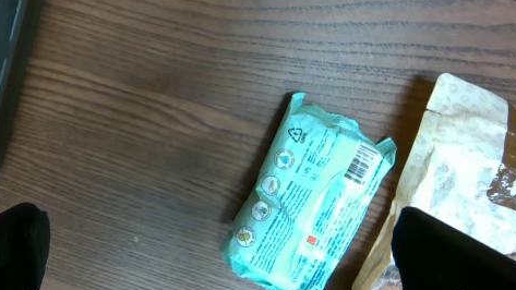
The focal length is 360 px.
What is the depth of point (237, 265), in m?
0.23
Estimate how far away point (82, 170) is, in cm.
26.2
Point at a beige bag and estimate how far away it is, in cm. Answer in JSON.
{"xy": [482, 174], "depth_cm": 19.7}
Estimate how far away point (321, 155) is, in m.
0.23
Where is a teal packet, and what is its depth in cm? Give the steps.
Pixel: (298, 219)
Endpoints: (259, 178), (357, 227)
Size in the image = sqrt((357 - 259)^2 + (227 - 178)^2) = 110 px
Real size ≈ 7.1 cm
Distance = focal length * real size / size in the image = 360 * 7.1 / 110 = 23.2 cm
